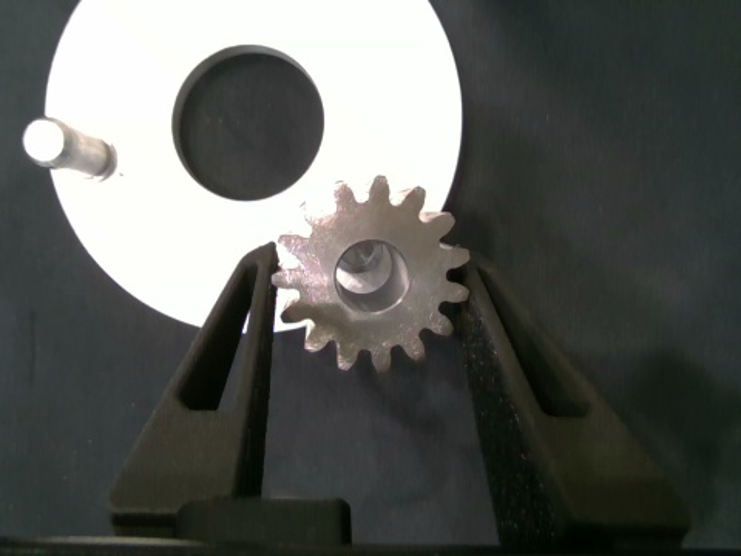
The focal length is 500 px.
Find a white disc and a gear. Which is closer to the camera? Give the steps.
White disc: at (169, 233), depth ≈ 16.4 cm
Gear: at (371, 283), depth ≈ 10.6 cm
Compare the depths: 10.6 < 16.4
Closer to the camera: gear
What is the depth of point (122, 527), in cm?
6.5
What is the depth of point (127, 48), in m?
0.16
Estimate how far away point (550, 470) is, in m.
0.07
